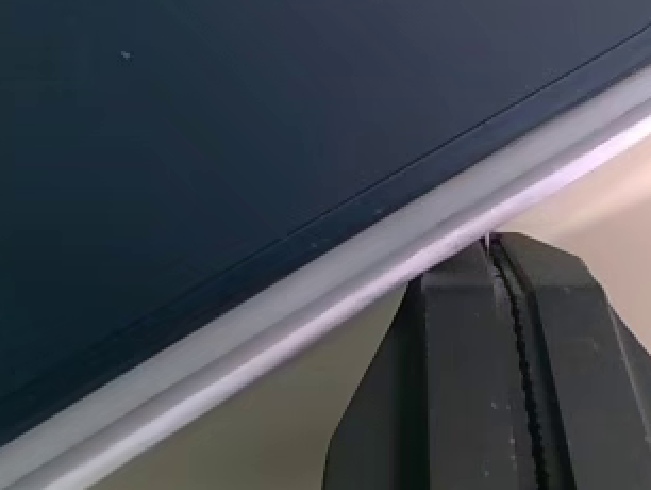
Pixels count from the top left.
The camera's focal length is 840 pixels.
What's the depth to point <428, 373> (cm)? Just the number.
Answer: 7
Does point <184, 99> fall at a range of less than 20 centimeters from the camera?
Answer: Yes.
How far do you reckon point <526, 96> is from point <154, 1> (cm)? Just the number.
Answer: 4
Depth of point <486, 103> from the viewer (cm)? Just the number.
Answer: 9
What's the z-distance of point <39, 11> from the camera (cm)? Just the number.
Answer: 8
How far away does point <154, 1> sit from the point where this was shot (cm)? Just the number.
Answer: 8
